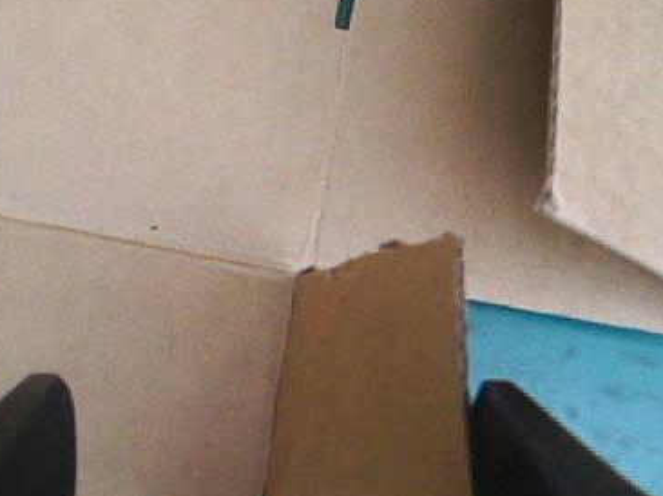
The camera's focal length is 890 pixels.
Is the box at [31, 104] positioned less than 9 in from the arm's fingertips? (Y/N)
Y
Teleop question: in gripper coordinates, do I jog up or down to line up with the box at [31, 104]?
up
